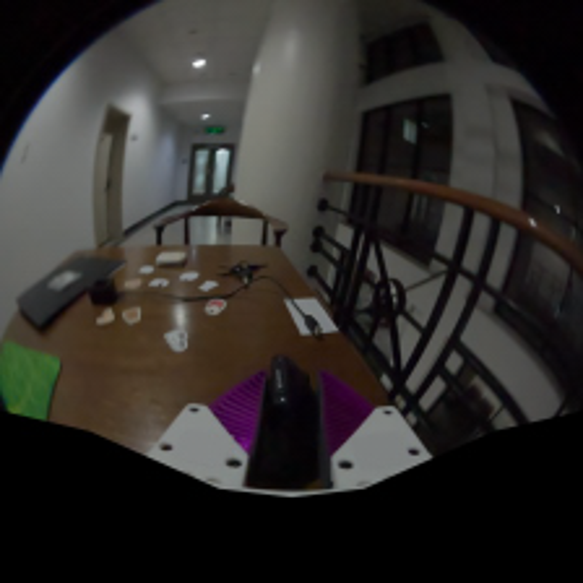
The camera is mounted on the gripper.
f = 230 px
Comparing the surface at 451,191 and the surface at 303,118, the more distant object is the surface at 303,118.
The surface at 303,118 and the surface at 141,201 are 383 cm apart.
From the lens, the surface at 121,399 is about 16 cm away.
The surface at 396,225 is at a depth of 396 cm.
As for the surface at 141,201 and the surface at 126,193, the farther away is the surface at 141,201.
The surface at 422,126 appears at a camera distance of 291 cm.
